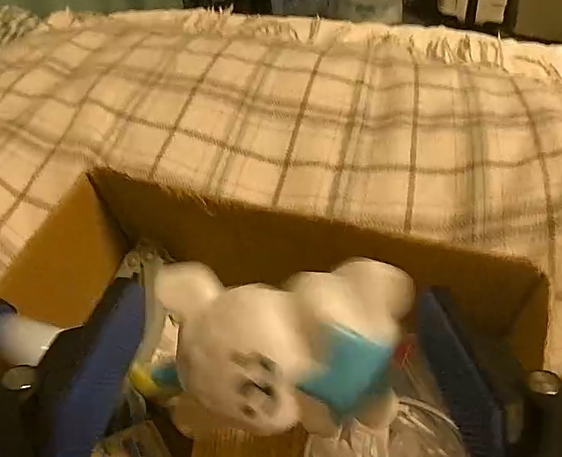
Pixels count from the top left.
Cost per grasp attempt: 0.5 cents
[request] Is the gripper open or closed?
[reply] It is open
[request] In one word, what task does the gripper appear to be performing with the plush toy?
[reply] Picking
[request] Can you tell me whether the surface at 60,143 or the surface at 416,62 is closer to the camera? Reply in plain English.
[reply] the surface at 60,143
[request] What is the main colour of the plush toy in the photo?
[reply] White
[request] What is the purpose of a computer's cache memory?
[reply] Cache memory stores frequently used data so that the processor can access it more quickly.
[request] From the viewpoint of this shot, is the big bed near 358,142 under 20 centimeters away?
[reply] no
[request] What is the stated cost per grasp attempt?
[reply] The stated cost per grasp attempt is 0.5 cents.
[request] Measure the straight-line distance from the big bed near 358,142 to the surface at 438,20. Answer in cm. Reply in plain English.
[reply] I get 164.4 centimeters.
